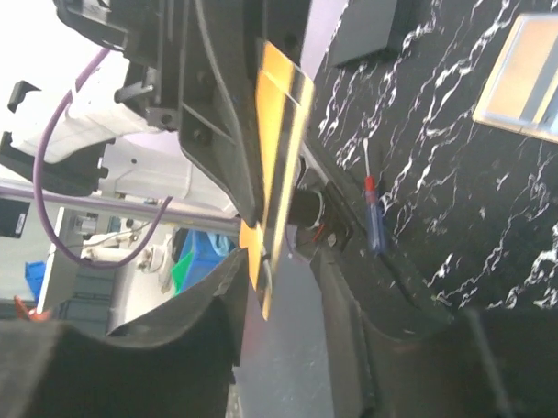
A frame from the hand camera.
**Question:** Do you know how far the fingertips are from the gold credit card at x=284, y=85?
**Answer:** 2 in

